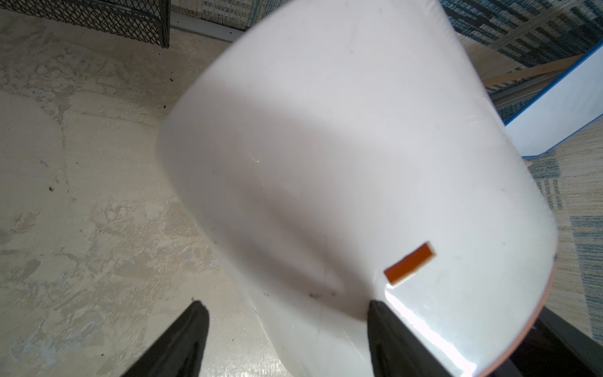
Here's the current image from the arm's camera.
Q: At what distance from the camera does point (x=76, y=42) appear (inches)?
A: 9.4
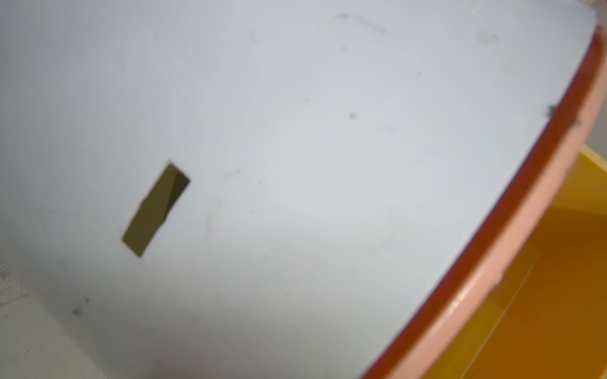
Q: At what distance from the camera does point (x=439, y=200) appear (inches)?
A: 2.7
